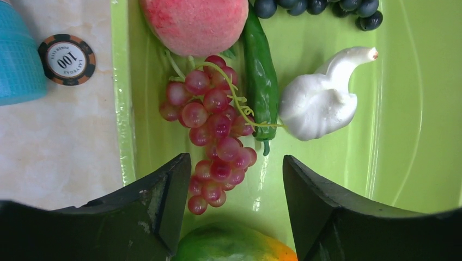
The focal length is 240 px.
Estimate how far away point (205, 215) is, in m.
0.230
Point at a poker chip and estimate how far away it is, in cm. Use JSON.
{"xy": [66, 54], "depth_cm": 18.3}
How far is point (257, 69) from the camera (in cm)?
19.7
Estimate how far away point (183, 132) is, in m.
0.216
